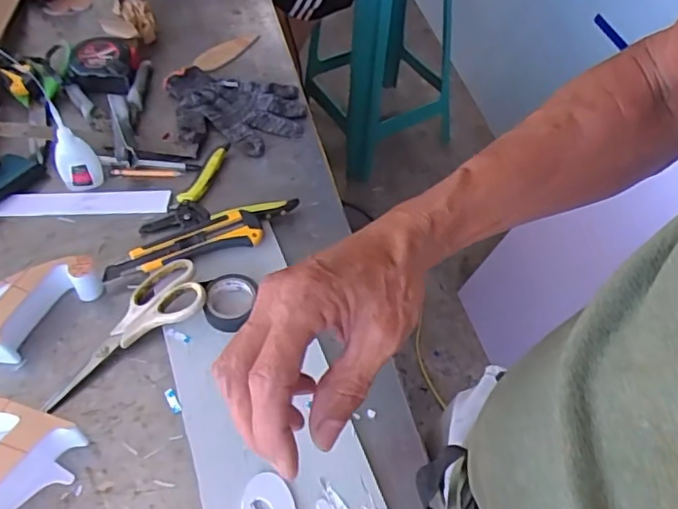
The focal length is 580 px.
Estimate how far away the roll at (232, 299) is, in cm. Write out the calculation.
Edge pixels: (229, 274), (229, 333)
True span: about 5.9 cm
Span in pixels = 333 - 274 = 59 px
Depth = focal length * true span / span in pixels = 580 * 5.9 / 59 = 58.0 cm
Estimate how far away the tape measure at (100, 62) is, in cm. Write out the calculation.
Edge pixels: (69, 63), (140, 63)
True span: about 9.8 cm
Span in pixels = 140 - 69 = 71 px
Depth = focal length * true span / span in pixels = 580 * 9.8 / 71 = 80.1 cm
